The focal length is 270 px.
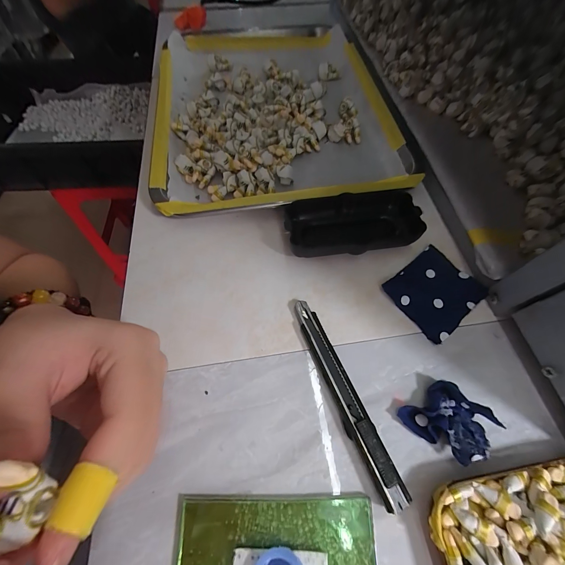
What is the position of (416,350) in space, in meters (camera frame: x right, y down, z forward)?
(0.099, 0.050, 0.195)

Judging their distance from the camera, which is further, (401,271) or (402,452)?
(401,271)

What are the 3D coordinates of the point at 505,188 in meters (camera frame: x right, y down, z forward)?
(0.207, -0.088, 0.247)

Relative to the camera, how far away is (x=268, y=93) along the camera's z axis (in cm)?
33.5

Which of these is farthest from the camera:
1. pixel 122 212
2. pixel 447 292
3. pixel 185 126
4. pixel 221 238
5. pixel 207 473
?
pixel 122 212

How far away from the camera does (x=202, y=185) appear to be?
264 mm

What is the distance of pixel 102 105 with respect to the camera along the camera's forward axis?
74.0 cm

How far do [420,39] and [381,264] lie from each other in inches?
12.44

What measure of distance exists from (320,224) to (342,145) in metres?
0.12

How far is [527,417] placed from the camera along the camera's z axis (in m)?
0.17

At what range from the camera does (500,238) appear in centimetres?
21.2

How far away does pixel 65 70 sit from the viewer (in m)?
0.77

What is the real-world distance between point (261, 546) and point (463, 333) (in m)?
0.19

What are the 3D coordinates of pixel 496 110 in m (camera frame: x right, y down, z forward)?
(0.211, -0.170, 0.262)

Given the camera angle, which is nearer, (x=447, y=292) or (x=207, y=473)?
(x=207, y=473)

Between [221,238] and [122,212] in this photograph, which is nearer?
[221,238]

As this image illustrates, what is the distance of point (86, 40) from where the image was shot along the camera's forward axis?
736 millimetres

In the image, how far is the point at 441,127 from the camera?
289mm

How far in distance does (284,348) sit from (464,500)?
0.435ft

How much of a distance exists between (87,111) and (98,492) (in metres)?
1.00

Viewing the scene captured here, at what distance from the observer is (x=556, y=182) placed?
0.735 ft

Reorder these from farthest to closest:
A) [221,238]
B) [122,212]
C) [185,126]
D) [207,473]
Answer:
[122,212]
[185,126]
[221,238]
[207,473]

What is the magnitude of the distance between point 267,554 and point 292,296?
0.15 m
